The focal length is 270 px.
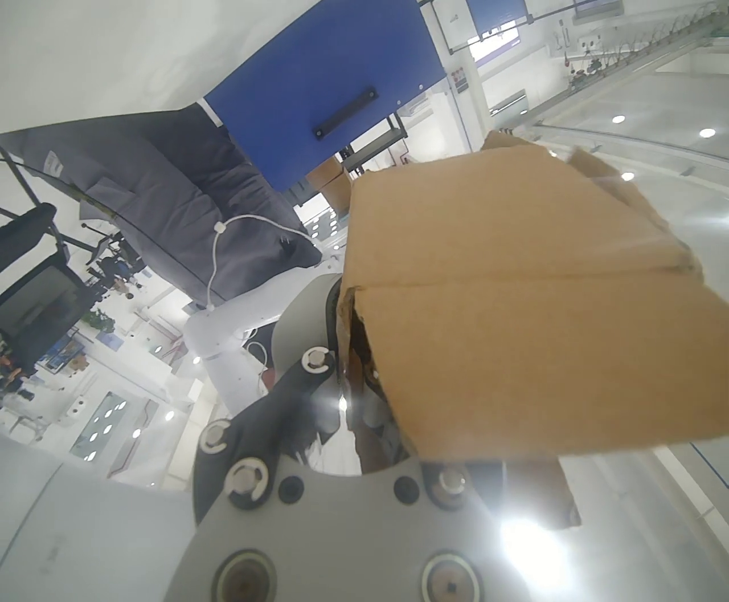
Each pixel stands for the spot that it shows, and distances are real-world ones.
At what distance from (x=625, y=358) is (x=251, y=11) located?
0.40 meters

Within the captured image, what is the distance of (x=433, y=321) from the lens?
8.0 centimetres

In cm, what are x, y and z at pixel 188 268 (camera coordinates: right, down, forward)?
(-42.5, -8.4, 69.0)

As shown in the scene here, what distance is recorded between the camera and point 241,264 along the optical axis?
74.6 cm

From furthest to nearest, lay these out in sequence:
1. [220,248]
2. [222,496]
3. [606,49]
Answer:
[606,49] > [220,248] > [222,496]

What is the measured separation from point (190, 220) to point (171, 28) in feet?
1.71

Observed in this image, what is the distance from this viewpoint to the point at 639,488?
323.3cm

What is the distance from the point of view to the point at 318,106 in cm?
50.0

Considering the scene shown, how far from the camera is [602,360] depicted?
7.0cm

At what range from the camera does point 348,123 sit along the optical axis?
0.53 meters

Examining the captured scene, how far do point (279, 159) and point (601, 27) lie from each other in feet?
22.77

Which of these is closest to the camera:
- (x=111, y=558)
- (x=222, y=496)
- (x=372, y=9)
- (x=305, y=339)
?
(x=222, y=496)

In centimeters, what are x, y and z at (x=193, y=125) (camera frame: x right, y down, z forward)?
(-41.3, -44.8, 67.3)

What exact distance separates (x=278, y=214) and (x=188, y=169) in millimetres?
258

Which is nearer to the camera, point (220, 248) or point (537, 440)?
point (537, 440)

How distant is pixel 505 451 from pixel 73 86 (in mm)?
323

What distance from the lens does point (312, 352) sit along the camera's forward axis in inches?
3.67

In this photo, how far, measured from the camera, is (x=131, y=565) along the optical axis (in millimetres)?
280

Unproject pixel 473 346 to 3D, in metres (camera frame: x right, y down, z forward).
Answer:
(0.033, 0.013, 0.076)

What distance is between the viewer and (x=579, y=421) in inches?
2.53

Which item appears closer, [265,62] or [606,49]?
[265,62]

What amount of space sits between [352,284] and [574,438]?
7.2 centimetres

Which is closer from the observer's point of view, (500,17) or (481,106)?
(500,17)
